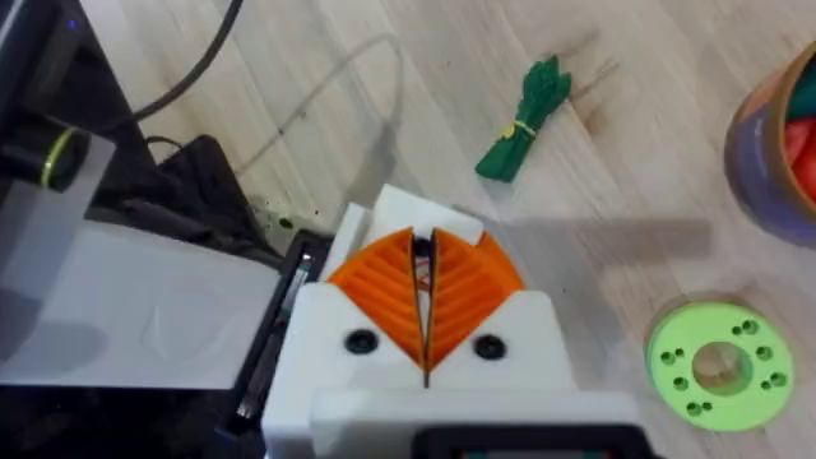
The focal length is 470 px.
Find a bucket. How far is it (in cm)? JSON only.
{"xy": [777, 140], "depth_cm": 25.2}
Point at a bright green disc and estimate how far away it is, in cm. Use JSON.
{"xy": [714, 364], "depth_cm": 34.0}
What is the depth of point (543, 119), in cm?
36.3
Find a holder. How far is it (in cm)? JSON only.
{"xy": [408, 208], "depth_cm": 20.5}
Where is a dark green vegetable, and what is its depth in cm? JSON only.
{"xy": [524, 121], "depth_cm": 35.4}
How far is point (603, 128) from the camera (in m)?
0.361
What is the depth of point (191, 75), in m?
0.299
